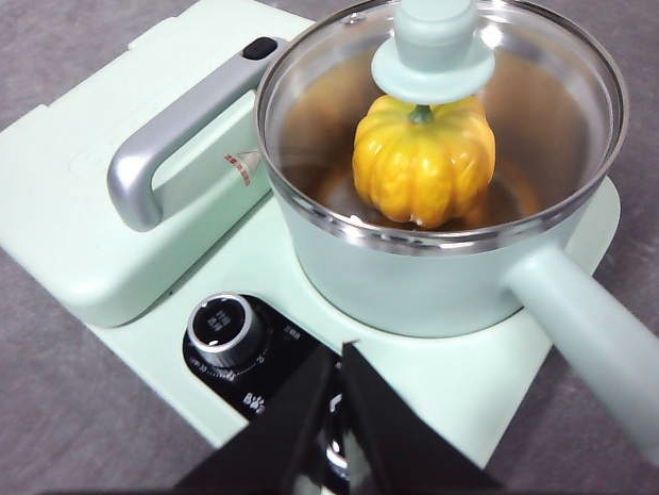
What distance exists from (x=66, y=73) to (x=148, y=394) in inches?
15.00

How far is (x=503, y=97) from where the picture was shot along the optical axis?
25.8 centimetres

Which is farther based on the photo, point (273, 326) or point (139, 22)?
point (139, 22)

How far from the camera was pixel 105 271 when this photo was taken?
0.25 m

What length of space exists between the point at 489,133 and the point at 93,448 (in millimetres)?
291

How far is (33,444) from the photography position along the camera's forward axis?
293mm

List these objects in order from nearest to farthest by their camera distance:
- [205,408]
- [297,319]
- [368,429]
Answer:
[368,429]
[205,408]
[297,319]

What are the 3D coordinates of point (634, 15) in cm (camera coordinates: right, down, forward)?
(29.1, -22.2, 45.3)

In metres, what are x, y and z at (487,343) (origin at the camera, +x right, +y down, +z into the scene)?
(0.079, 0.048, 0.239)

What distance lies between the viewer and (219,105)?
0.854 ft

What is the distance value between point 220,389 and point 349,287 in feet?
0.27

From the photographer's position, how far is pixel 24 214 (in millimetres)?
278

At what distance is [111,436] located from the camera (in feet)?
0.95

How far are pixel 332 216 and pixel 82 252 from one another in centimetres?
15.2

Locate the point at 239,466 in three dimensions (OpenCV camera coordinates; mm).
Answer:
(-13, 33, 72)

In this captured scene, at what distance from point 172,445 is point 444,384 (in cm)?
16.4

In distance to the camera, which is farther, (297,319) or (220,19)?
(220,19)

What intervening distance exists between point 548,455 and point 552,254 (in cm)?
13.2

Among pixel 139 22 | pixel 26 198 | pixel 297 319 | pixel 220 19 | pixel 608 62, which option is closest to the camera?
pixel 608 62

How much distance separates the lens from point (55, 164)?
0.30 m

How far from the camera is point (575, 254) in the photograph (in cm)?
26.3

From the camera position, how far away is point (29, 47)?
549 mm

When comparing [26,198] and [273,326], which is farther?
[26,198]
